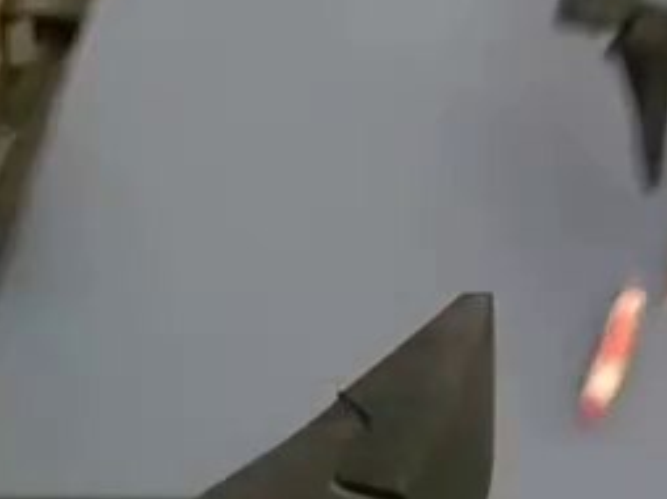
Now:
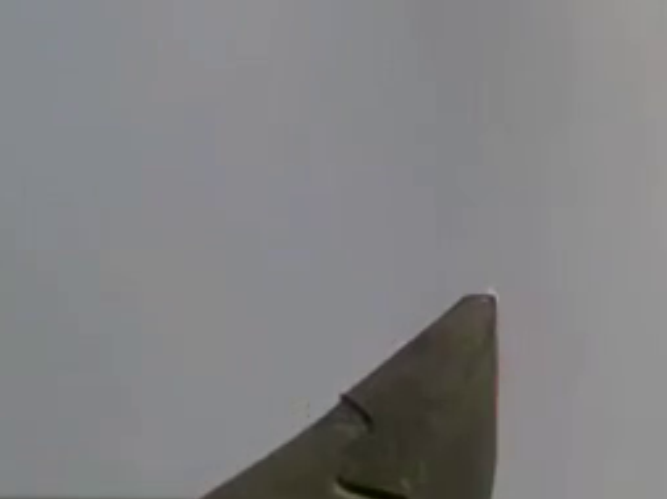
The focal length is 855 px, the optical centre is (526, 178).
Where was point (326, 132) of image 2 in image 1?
[494, 189]
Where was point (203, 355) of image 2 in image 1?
hidden
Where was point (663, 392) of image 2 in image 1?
out of view
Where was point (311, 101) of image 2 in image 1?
[479, 169]
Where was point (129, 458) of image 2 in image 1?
hidden
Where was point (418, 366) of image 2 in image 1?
on the gripper
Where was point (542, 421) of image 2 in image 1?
out of view
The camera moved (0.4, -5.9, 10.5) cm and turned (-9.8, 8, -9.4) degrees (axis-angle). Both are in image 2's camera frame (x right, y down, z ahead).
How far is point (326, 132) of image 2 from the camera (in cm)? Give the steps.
Same point in image 1: (494, 189)
Lens distortion: small
With the camera's turn undone = (494, 189) rotated by (9.8, -8, 9.4) degrees = (383, 26)
Parallax in y = 26 − 132 = -106 px
Pixels from centre = 26 − 178 = -152 px
Depth = (focal length × move down − pixels from centre × move ahead) / parallax = (855 × (-5.9) − (-152) × 10.5) / (-106) = (-5044.5 − (-1596)) / (-106) = -3448.5 / (-106) = 32.5 cm
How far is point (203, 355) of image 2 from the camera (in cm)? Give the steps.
Same point in image 1: hidden, so can't triangulate
Depth by eye ≈ 25.9 cm
